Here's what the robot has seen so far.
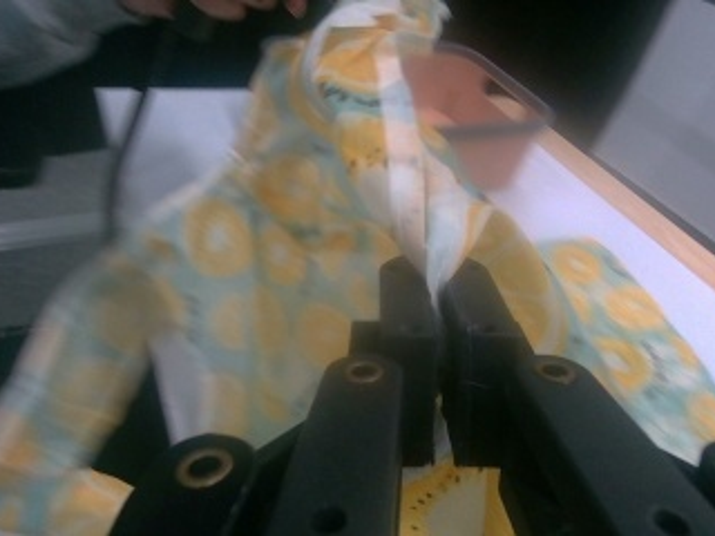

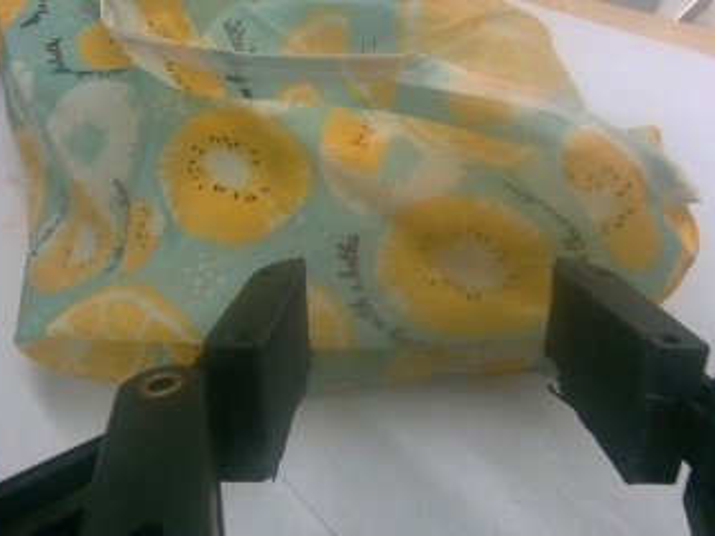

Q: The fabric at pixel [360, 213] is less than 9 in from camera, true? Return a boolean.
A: True
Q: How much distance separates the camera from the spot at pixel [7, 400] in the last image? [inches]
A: 7.3
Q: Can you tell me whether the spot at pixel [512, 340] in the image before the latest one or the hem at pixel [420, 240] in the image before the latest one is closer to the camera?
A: spot at pixel [512, 340] in the image before the latest one
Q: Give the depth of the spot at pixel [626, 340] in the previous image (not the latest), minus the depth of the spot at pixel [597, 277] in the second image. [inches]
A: 11.3
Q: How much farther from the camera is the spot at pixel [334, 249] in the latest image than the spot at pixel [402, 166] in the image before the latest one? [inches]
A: 1.8
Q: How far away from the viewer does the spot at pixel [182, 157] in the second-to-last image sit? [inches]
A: 18.7
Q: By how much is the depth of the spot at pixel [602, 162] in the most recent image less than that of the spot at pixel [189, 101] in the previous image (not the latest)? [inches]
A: 16.3
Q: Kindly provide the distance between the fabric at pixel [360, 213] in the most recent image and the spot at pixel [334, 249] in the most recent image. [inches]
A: 0.5
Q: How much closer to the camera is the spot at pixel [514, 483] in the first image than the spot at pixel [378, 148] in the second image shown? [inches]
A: 3.1
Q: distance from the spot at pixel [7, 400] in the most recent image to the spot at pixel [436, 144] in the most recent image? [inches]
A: 7.1
